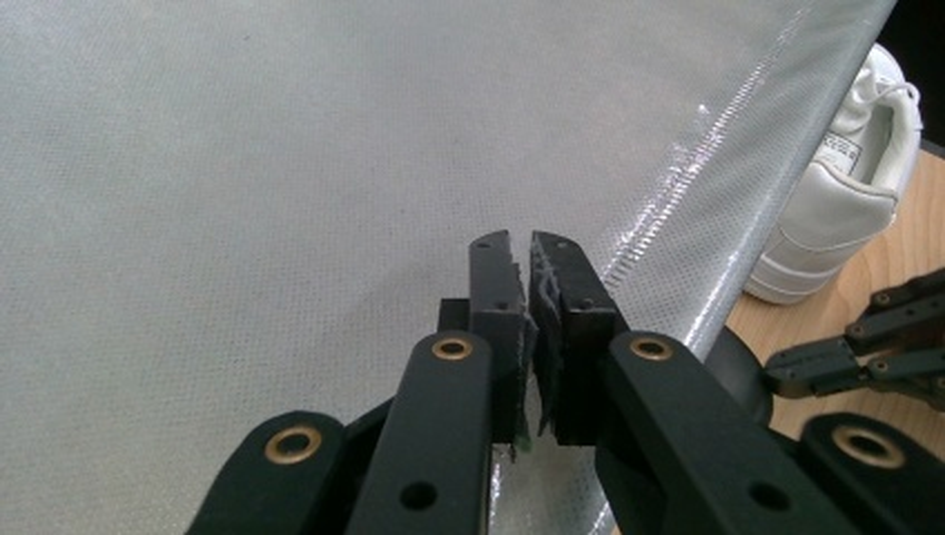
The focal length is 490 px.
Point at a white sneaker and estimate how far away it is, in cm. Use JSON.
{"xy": [839, 212], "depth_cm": 26.3}
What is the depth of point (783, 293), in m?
0.314
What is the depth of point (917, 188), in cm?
40.2
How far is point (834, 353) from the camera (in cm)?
24.9
